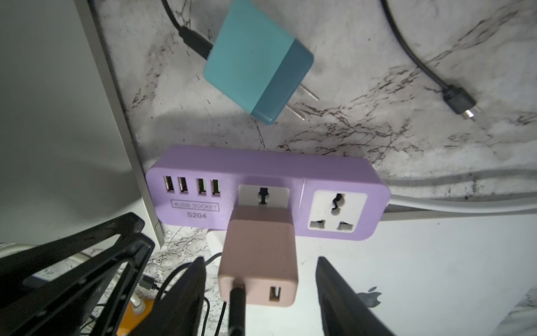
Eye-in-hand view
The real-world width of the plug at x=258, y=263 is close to 0.04 m.
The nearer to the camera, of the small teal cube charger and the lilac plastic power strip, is the small teal cube charger.
